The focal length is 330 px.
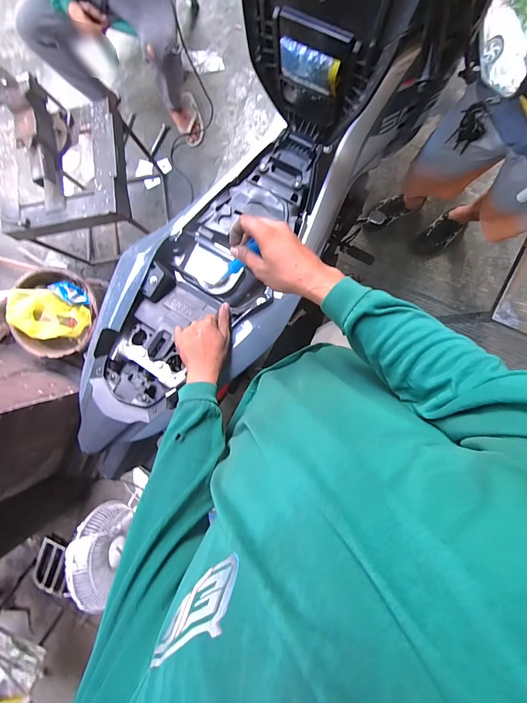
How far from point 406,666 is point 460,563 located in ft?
0.160

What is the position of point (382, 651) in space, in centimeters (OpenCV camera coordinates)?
(5.3, 13.3, 16.2)

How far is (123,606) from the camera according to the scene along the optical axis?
33.9 centimetres

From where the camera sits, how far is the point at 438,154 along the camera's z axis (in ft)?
2.761

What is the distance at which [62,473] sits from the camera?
1.434 metres

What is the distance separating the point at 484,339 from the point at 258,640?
1483 mm

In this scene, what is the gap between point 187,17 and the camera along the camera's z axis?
1434mm

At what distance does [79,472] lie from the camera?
60.00 inches

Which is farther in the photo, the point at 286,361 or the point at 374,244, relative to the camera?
the point at 374,244

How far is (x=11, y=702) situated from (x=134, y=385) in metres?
1.471

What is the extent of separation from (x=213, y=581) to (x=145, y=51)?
4.794 feet

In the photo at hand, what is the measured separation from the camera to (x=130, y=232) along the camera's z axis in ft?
5.058

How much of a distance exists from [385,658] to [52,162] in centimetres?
137.9

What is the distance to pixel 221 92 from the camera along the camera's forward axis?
148.8cm

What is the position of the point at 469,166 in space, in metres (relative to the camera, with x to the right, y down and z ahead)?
(0.534, -0.486, 0.848)

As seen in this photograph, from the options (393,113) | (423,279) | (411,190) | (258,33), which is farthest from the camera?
(423,279)

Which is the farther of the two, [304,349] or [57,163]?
[57,163]

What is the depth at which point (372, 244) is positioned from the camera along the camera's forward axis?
1.416m

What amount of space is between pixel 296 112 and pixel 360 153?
0.638 feet

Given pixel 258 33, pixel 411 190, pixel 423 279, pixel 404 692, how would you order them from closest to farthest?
pixel 404 692 < pixel 258 33 < pixel 411 190 < pixel 423 279

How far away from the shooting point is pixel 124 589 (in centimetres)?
35.4

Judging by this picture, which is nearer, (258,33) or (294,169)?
(258,33)

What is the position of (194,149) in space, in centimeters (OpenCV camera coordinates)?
(-32.6, -96.3, 148.6)
